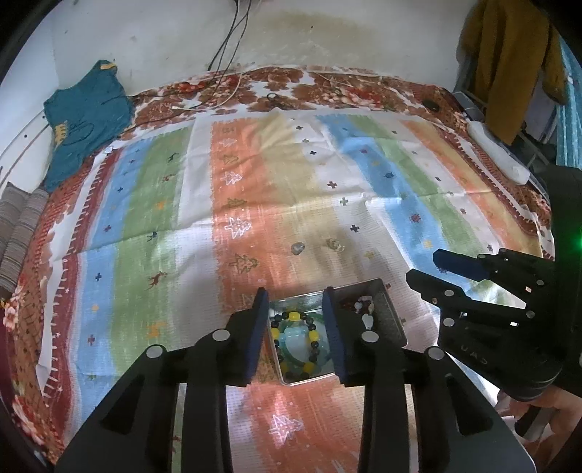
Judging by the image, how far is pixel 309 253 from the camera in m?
0.342

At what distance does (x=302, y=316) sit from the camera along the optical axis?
10.65 inches

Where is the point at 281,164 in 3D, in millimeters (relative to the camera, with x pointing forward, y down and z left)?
(453, -159, 28)

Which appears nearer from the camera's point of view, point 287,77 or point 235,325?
point 235,325

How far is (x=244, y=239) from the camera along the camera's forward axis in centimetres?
34.4

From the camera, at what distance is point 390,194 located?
1.381 feet

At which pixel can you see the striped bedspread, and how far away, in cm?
[153,204], 36.7 cm

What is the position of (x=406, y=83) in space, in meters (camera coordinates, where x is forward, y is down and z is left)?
(0.829, -0.799, -0.569)

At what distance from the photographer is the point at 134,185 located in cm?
39.6

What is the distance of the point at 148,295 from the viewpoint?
269 mm

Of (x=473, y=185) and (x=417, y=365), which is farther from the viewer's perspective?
(x=473, y=185)

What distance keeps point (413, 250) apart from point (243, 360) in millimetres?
368

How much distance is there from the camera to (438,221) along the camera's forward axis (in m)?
0.401

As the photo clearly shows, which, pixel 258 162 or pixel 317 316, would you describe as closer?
pixel 317 316

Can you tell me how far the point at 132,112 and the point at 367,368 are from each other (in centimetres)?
97.1

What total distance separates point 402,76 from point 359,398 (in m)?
1.298

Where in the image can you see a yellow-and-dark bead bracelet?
(297, 340)

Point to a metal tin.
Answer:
(395, 320)

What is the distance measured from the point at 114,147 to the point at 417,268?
85.4 cm

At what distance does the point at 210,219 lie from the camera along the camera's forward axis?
34.9 cm
